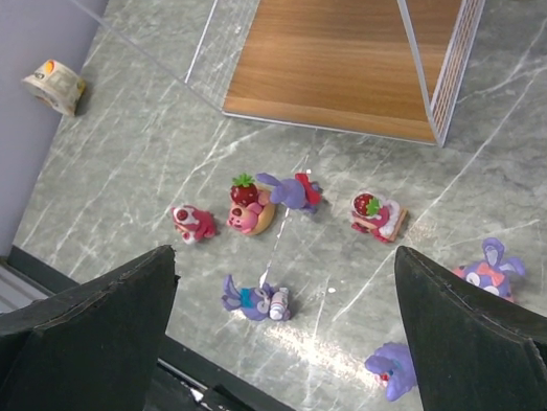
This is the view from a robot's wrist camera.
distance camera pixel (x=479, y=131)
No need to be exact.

41 centimetres.

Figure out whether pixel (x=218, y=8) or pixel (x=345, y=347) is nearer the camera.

Pixel (x=345, y=347).

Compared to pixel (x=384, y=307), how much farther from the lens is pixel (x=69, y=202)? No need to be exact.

28 centimetres.

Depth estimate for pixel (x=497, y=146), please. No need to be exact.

40 centimetres.

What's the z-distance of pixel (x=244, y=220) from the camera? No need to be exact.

48 centimetres.

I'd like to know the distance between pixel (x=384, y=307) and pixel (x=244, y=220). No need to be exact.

18 centimetres.

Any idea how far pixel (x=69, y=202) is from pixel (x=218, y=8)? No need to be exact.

39 centimetres.

